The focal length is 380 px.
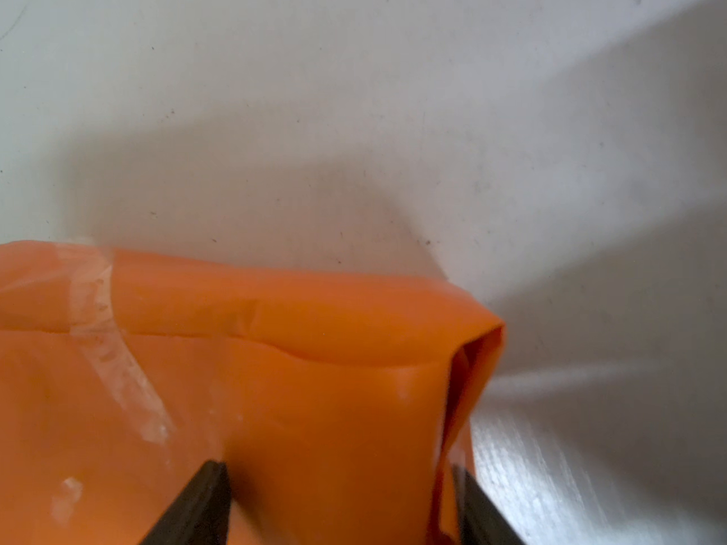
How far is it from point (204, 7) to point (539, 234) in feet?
0.53

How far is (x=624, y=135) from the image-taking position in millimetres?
126

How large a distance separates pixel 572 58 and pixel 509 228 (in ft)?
0.18

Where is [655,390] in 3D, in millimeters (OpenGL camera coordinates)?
(98, -37, -134)

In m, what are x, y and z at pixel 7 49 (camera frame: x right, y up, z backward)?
(-0.192, 0.113, -0.187)

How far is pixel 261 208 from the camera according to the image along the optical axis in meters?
0.16

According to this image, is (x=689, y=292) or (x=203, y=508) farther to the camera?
(x=689, y=292)

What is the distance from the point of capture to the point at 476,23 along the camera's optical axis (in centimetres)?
13.3

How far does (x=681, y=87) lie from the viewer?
0.12m

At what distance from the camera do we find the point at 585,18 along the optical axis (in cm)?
12.6

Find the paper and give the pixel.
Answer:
[294, 402]

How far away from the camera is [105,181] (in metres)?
0.18

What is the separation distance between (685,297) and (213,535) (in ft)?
0.50

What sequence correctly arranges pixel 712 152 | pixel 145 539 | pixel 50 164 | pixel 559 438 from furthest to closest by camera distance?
pixel 50 164 → pixel 559 438 → pixel 712 152 → pixel 145 539

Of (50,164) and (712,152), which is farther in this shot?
(50,164)

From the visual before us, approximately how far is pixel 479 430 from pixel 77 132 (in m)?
0.23

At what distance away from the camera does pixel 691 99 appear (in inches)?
4.79

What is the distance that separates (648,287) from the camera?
0.428 feet
